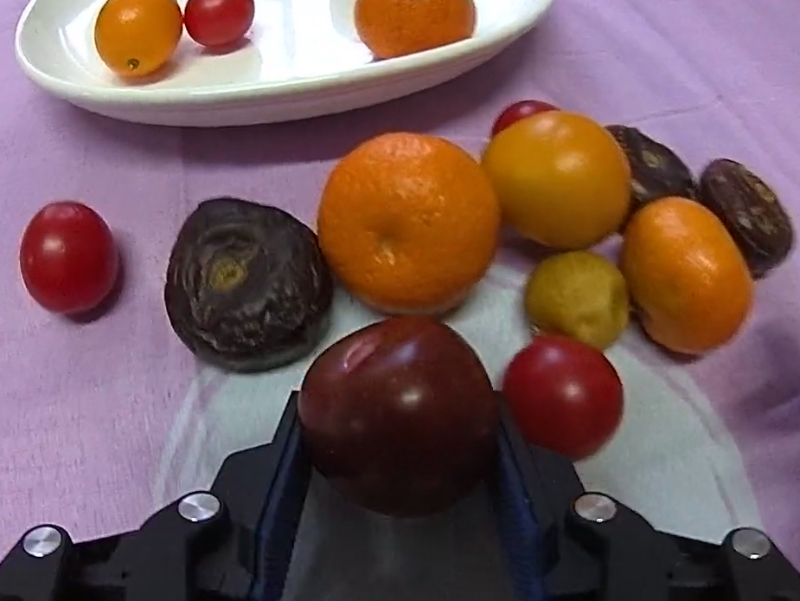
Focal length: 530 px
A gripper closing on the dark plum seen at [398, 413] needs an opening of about 0.037 m.
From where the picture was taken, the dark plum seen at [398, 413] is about 0.091 m away.
